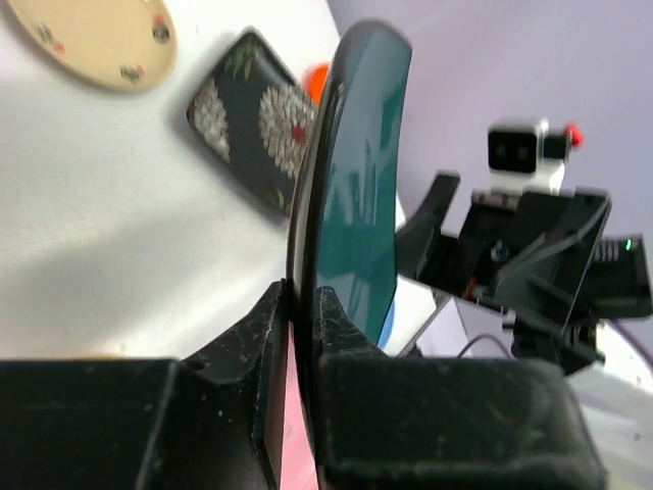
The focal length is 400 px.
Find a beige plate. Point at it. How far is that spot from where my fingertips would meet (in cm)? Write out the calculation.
Where the fingertips would meet: at (304, 294), depth ≈ 14.9 cm
Beige plate: at (118, 43), depth ≈ 38.9 cm
Ahead = object depth − fingertip depth = 38.9 − 14.9 = 24.0 cm
Right of the fingertips ≈ -19.1 cm
Down from the fingertips ≈ -21.8 cm
Straight-line distance = √(ahead² + right² + down²) = √(24.0² + (-19.1)² + (-21.8)²) = 37.6 cm
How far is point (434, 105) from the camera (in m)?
0.715
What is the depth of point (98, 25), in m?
0.377
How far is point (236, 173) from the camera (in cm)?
47.0
